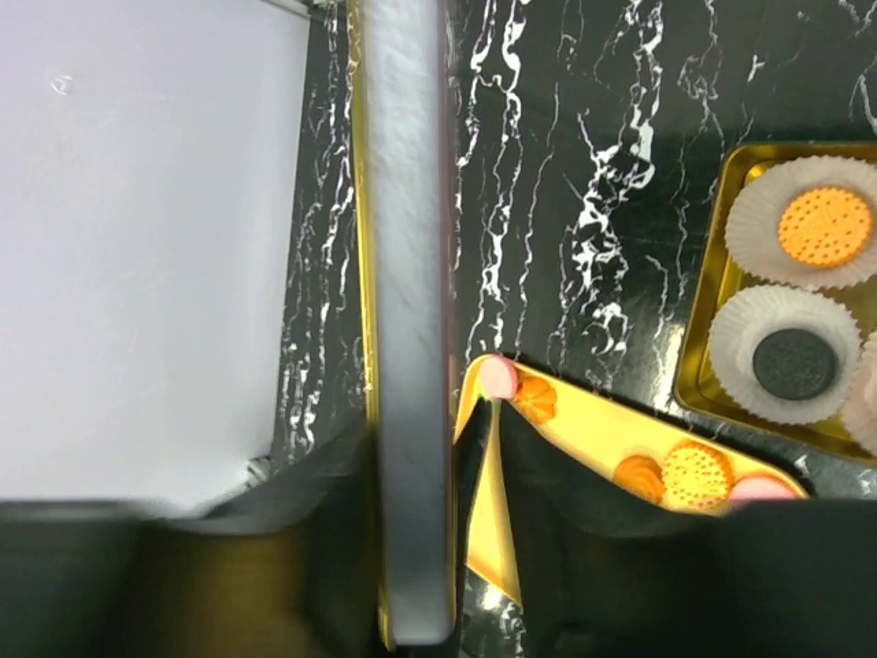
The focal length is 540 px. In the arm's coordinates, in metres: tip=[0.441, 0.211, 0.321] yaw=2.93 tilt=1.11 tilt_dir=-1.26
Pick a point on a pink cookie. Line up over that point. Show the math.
Pink cookie: pixel (496, 377)
Spot straight below the gripper: (747, 367)
Offset right in the image ≈ -0.213 m
Offset up in the image ≈ -0.015 m
Image right, in the arm's axes = (cos(yaw), sin(yaw)) = (cos(2.93), sin(2.93)) = (-0.978, 0.210)
Image up, in the arm's axes = (-sin(yaw), cos(yaw)) = (-0.210, -0.978)
Move = offset right · image right + offset up · image up = -0.213 · (-0.978, 0.210) + (-0.015) · (-0.210, -0.978) = (0.211, -0.030) m
Goal = tip + move = (0.441, 0.211) + (0.211, -0.030) = (0.652, 0.181) m
Distance to move = √(0.211² + (-0.030)²) = 0.213 m
Already lined up (within 0.02 m)? 0.213 ≥ 0.02, so no
